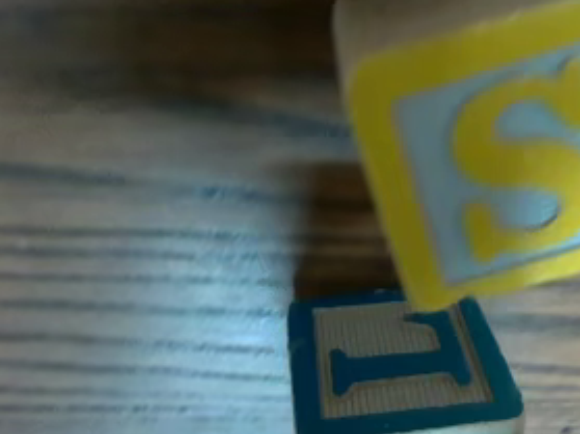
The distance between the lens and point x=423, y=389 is 0.083 meters.
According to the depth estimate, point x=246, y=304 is 0.111 meters from the camera.
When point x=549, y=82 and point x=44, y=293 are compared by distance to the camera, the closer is point x=549, y=82.
